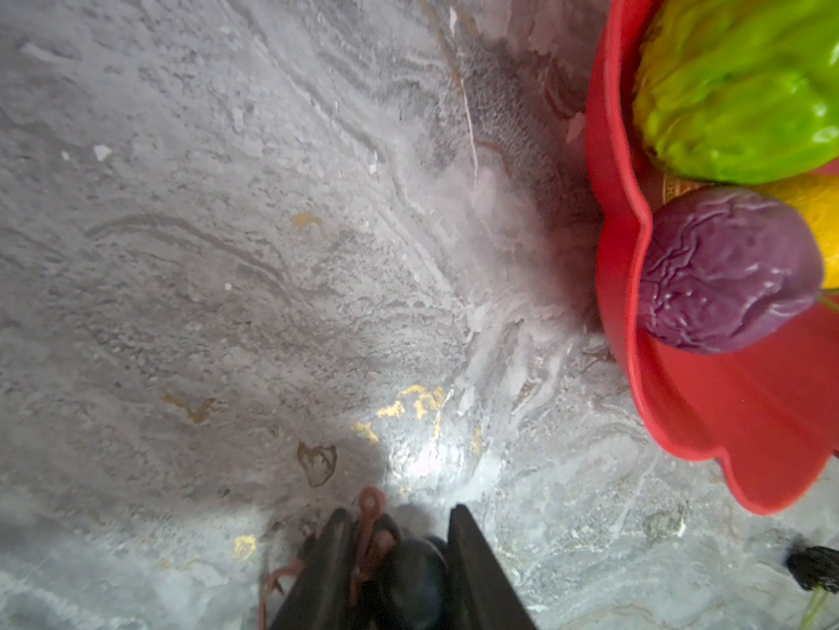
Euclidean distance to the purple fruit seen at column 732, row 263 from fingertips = 0.13 m
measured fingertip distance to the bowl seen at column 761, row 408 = 0.19 m
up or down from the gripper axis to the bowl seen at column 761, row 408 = down
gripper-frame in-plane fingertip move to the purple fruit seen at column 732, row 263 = right by 0.11 m, up by 0.05 m
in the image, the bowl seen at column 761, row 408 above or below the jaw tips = above
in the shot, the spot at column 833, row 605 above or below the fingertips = below
